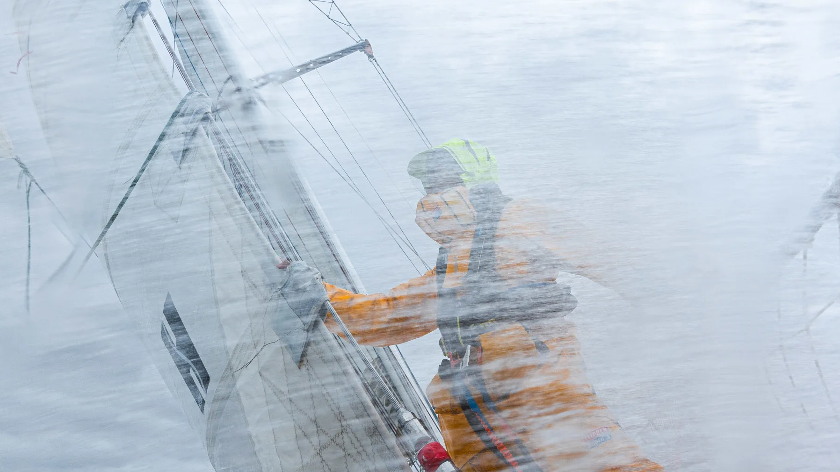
Measured point to point, the orange jacket @ (x=514, y=264) and the yellow helmet @ (x=464, y=160) are one foot apart.
The distance between the lens and the yellow helmet is six feet.
